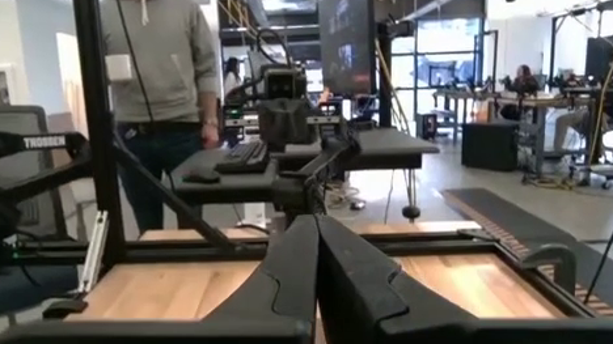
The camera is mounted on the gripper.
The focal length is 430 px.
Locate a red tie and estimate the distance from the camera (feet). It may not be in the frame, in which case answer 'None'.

None

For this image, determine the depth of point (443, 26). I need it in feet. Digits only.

19.7

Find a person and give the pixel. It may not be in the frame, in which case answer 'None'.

(157, 64)

